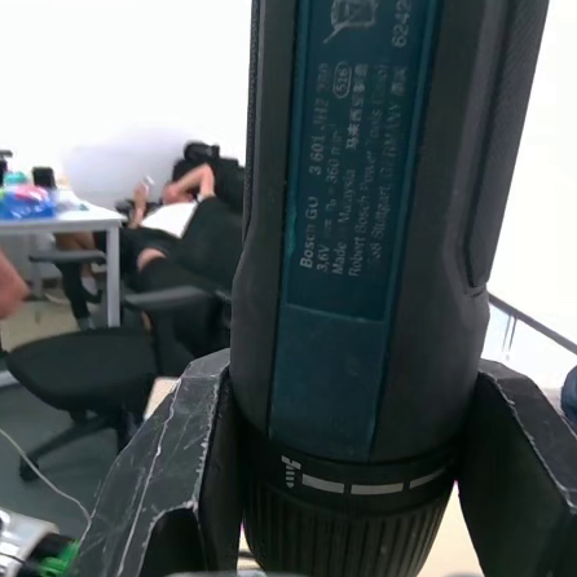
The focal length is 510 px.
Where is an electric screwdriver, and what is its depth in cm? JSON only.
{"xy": [387, 113], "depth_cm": 5.7}
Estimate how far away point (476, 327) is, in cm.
6.7
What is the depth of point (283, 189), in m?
0.062
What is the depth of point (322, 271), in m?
0.063
